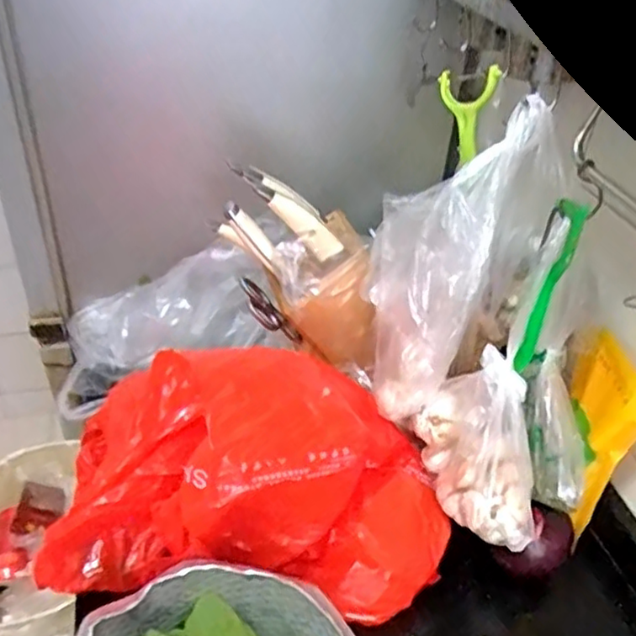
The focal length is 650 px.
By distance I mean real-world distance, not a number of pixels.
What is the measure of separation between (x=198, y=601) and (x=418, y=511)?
21.2 cm

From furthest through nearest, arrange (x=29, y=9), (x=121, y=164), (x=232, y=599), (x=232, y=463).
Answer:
1. (x=121, y=164)
2. (x=29, y=9)
3. (x=232, y=599)
4. (x=232, y=463)

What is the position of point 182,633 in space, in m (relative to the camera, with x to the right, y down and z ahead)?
(-0.109, 0.256, 0.529)

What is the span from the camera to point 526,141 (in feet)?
1.701

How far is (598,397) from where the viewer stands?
610 millimetres

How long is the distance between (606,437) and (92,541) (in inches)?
18.40

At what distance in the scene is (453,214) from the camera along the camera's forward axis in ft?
1.746

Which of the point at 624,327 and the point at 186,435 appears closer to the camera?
the point at 186,435

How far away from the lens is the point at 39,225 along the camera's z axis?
81.6cm

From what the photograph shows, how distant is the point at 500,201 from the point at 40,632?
65.9 cm

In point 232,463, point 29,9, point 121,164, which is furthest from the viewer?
point 121,164

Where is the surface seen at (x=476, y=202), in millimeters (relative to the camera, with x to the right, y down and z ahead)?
(132, -96, 541)

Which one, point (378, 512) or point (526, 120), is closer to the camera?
point (526, 120)

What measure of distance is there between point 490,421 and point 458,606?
259 mm

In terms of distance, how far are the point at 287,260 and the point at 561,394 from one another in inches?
11.09

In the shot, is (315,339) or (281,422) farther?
(315,339)

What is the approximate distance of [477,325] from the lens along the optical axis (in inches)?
24.11

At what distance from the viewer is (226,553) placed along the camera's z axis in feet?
1.851

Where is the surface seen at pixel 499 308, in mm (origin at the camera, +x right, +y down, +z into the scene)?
(163, -9, 587)

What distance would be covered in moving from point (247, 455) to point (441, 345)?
0.202 m

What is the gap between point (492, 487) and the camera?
55.6cm

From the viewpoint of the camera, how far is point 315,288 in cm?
65.2

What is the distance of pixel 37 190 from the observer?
30.48 inches
